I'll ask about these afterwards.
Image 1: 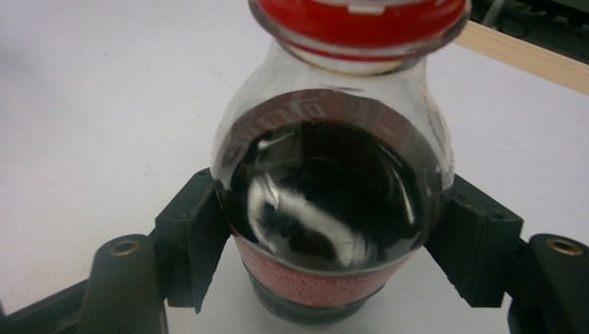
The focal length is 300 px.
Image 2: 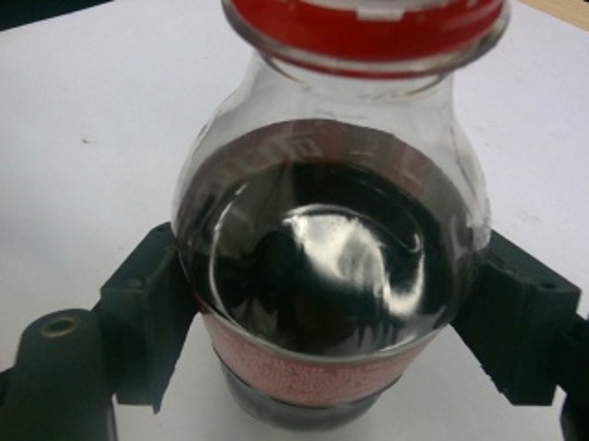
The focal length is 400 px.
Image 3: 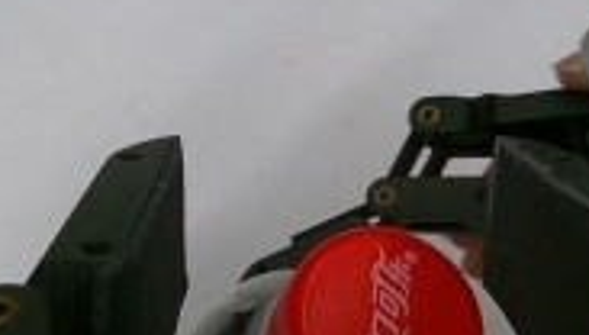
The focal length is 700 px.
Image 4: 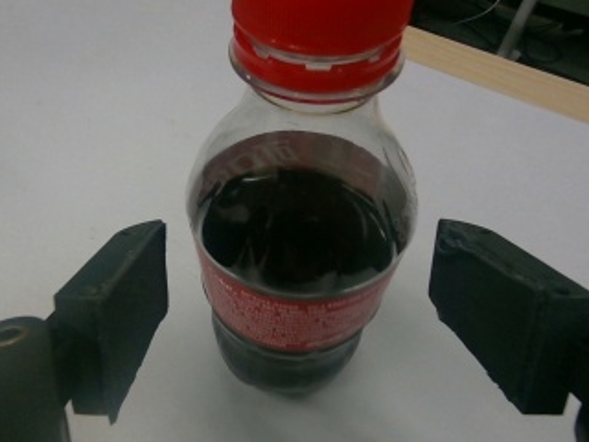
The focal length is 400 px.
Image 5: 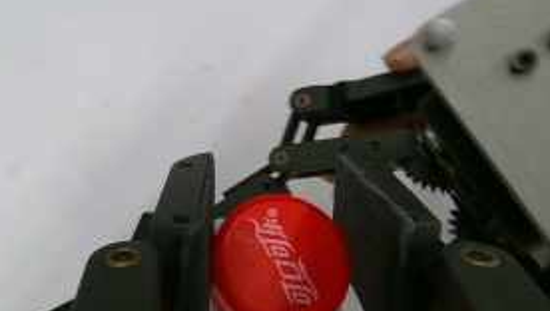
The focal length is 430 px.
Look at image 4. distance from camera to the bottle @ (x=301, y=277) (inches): 3
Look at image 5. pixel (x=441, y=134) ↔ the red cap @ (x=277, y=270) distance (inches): 3
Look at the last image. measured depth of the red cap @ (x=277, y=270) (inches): 4
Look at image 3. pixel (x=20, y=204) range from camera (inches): 12
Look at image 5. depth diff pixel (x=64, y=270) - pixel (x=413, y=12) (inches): -6
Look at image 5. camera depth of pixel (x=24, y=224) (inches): 10
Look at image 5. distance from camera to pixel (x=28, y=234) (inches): 10
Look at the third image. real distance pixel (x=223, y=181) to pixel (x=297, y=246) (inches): 5
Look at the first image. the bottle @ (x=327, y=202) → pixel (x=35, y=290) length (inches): 7
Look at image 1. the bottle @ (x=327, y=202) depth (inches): 3
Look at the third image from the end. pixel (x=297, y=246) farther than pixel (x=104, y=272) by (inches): 4
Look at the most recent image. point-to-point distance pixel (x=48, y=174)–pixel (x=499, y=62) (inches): 10
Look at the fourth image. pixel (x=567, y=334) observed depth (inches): 3
